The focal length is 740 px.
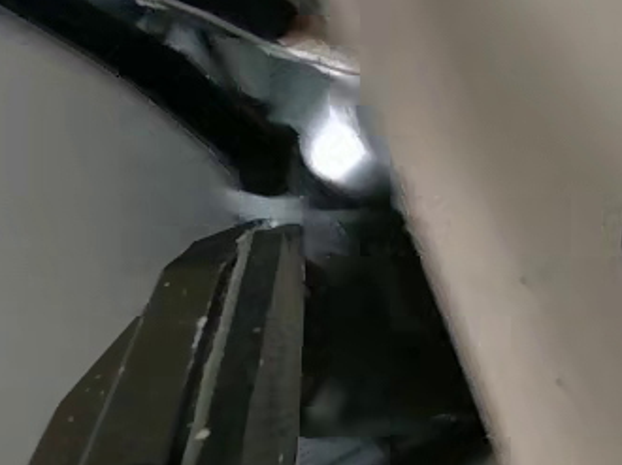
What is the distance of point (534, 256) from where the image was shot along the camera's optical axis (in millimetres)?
211

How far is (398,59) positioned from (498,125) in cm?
5.5

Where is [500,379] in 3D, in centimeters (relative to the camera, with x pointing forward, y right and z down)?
(21.2, 5.5, 4.2)

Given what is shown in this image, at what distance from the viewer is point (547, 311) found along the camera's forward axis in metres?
0.205

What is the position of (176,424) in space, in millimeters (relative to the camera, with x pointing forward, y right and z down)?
(63, -11, 16)

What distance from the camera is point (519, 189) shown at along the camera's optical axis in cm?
21.8

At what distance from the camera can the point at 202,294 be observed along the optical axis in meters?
0.075

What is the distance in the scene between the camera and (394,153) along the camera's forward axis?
0.848ft

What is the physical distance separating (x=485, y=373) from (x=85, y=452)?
169 mm

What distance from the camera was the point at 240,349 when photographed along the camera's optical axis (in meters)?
0.069

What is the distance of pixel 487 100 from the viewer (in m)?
0.232

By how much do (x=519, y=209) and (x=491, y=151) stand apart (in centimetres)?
2.3

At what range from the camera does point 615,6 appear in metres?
0.204

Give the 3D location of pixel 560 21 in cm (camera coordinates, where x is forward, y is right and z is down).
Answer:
(21.8, 7.7, -6.5)

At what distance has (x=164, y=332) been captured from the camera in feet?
0.234

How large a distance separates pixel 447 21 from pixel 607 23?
6.1 cm
